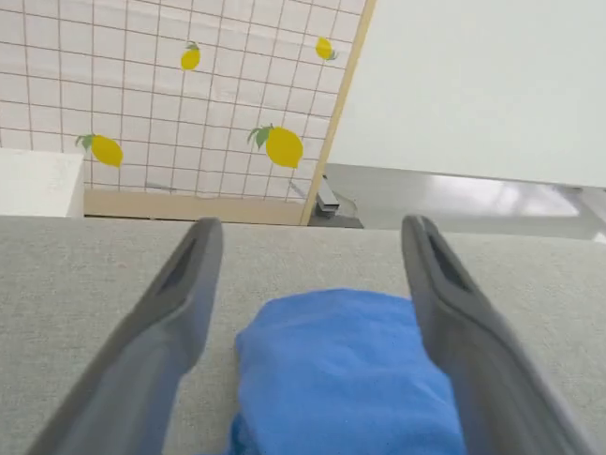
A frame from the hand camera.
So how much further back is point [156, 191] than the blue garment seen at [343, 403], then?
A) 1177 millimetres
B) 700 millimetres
B) 700 millimetres
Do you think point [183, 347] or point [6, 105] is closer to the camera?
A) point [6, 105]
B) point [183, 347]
B) point [183, 347]
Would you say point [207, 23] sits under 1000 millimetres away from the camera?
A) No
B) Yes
B) Yes
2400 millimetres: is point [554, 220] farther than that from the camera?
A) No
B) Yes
A) No
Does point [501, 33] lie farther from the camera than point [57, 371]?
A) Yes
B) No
A) Yes
